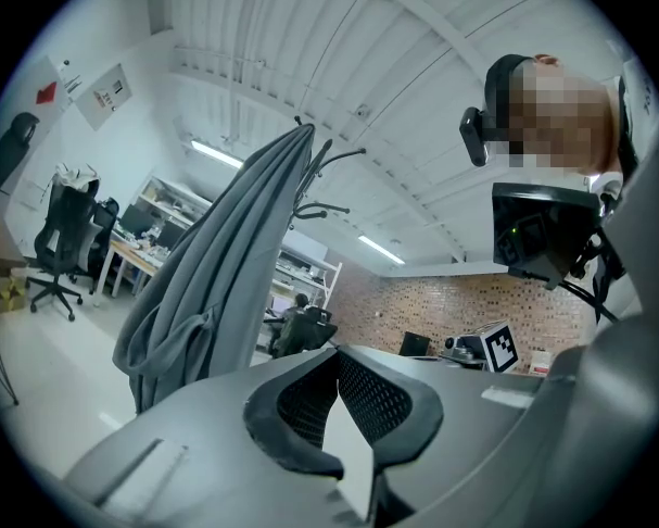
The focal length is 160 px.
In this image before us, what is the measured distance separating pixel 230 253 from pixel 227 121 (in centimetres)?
290.4

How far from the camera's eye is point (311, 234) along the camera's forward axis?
3672 millimetres

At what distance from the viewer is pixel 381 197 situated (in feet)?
7.53

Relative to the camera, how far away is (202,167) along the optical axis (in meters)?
2.73

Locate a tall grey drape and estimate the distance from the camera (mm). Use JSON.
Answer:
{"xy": [231, 273], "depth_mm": 221}

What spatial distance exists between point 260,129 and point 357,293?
4.70 metres

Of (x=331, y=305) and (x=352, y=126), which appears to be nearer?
(x=352, y=126)

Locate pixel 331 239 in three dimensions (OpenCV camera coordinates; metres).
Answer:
(0.051, -0.568, 3.781)

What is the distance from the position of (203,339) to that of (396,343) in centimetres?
364.7

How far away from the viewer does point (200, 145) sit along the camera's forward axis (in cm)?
174.5

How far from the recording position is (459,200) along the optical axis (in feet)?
5.56

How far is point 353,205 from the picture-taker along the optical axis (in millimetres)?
2768

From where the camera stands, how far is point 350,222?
3.31 metres

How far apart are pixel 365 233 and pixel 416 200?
149.6 cm

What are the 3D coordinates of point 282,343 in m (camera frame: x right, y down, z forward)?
(-0.495, 0.849, 1.617)

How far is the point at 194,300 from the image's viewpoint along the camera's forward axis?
0.611 feet

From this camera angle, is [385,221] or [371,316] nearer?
[385,221]

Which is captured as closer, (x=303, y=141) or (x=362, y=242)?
(x=303, y=141)
